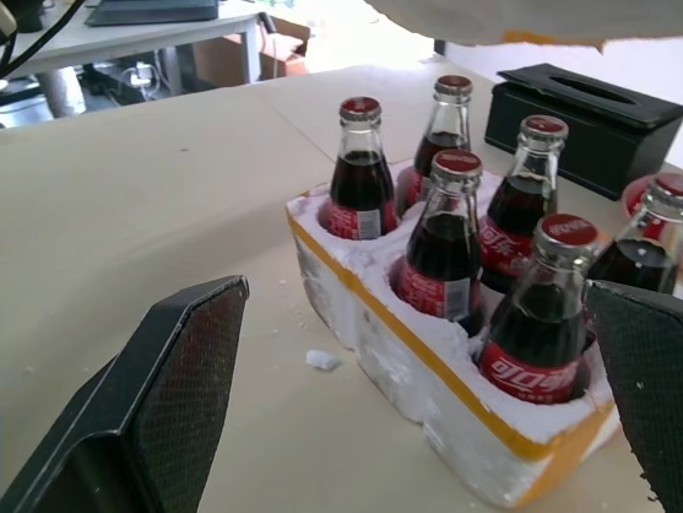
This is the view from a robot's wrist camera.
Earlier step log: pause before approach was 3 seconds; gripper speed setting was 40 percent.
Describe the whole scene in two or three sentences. Glass bottles of dark soda with red labels and red caps stand in a white foam holder edged with yellow tape on a pale tabletop. Two dark gripper fingers reach in from the lower left and right, and a black box with a slotted top sits behind the bottles. Another table and a cardboard box are visible in the background.
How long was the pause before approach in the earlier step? The pause before approach was 3 seconds.
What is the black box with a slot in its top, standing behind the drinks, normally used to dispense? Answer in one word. Tissues
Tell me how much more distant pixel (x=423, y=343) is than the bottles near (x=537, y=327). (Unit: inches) 1.4
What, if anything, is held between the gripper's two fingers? The gripper isn't holding anything between its fingers.
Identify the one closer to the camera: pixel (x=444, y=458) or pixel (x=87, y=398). pixel (x=87, y=398)
